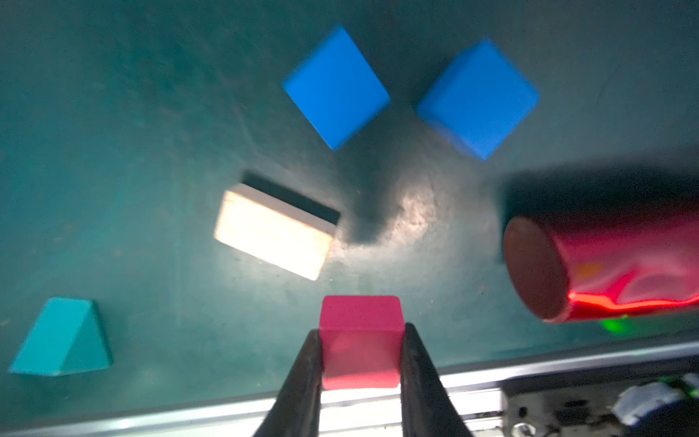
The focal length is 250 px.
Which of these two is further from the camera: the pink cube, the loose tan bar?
The loose tan bar

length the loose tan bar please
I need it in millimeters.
60 millimetres

